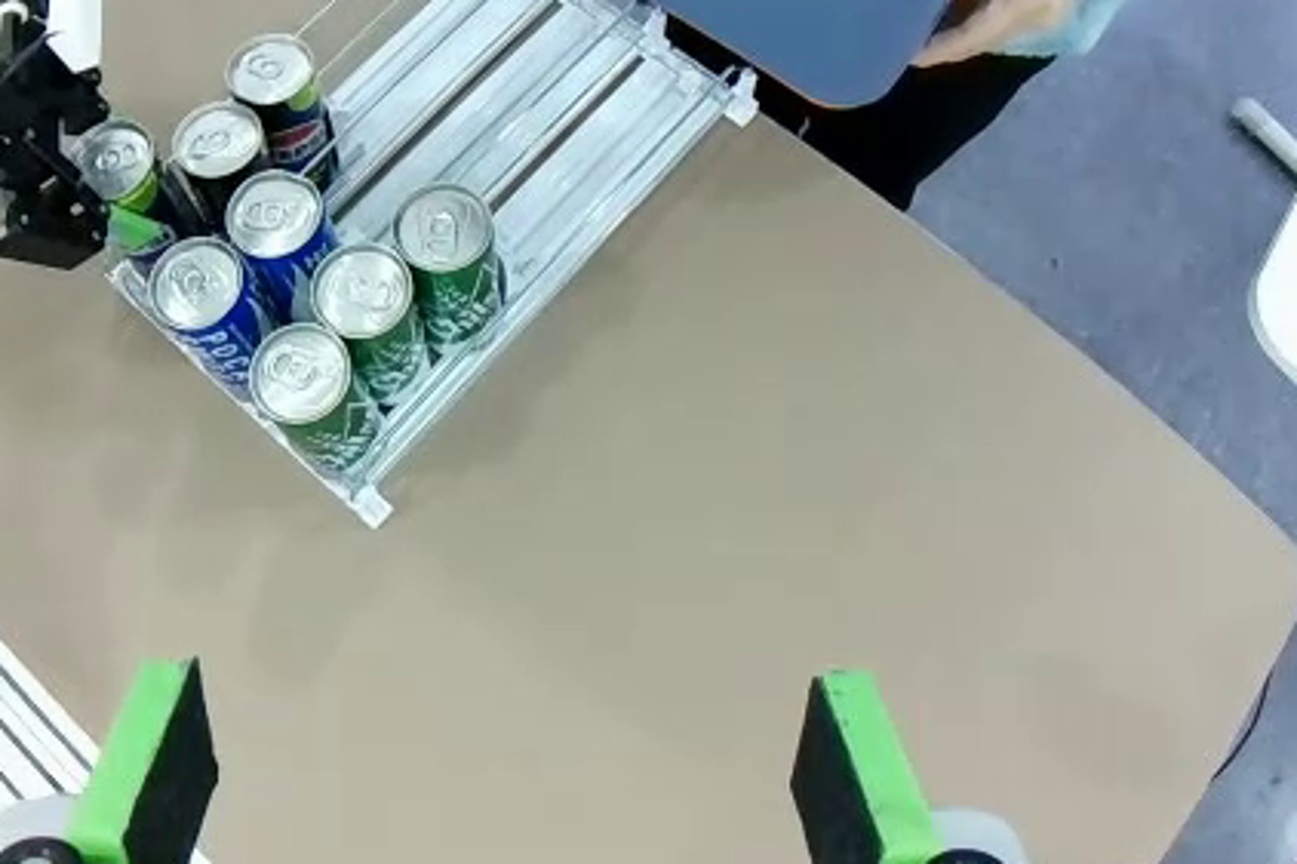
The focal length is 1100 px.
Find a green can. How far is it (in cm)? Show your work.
Position in the image: (444, 232)
Edges: (414, 276), (496, 250)
Size in the image = √((496 − 414)² + (276 − 250)²) = 86 px
Actual size ≈ 4.4 cm
Distance from the camera = focal length × actual size ÷ size in the image = 1100 × 4.4 ÷ 86 = 56.3 cm
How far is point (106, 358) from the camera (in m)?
0.703
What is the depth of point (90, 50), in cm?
44.0
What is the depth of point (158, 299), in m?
0.561
